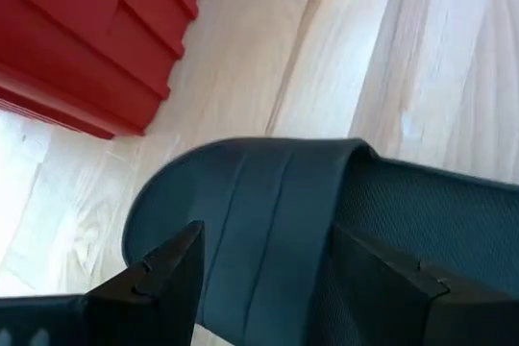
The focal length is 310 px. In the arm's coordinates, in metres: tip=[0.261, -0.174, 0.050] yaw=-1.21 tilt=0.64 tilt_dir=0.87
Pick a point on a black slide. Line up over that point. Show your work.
Black slide: pixel (270, 190)
Where the gripper would land: (275, 231)
Gap right in the picture: about -0.002 m
Gap up in the picture: about 0.017 m
Picture right, in the arm's axes = (cos(yaw), sin(yaw)) = (cos(-1.21), sin(-1.21)) = (0.353, -0.936)
Picture up, in the arm's axes = (-sin(yaw), cos(yaw)) = (0.936, 0.353)
Move = gap right * picture right + gap up * picture up = -0.002 * (0.353, -0.936) + 0.017 * (0.936, 0.353) = (0.015, 0.008) m
Target = tip + move = (0.261, -0.174) + (0.015, 0.008) = (0.276, -0.166) m
Length of the move = sqrt(0.015^2 + 0.008^2) = 0.017 m
Lined up before moving (within 0.02 m)? 0.017 < 0.02, so yes
